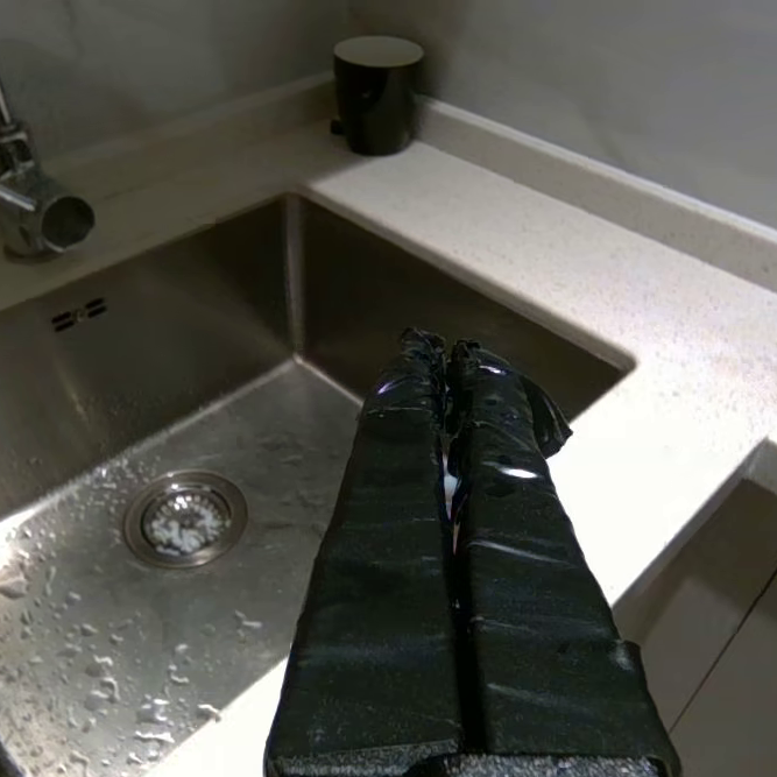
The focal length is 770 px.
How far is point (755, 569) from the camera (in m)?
0.578
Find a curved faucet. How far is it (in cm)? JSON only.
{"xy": [46, 213], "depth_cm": 56.6}
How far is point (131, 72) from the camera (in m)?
0.696
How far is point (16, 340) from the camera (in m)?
0.628
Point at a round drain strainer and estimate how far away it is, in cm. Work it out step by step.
Position in the image: (185, 514)
Opposite edges: (125, 518), (245, 518)
Apparent size = 245 − 125 = 120 px
True size ≈ 11.2 cm
Depth = focal length × true size / apparent size = 770 × 11.2 / 120 = 71.9 cm
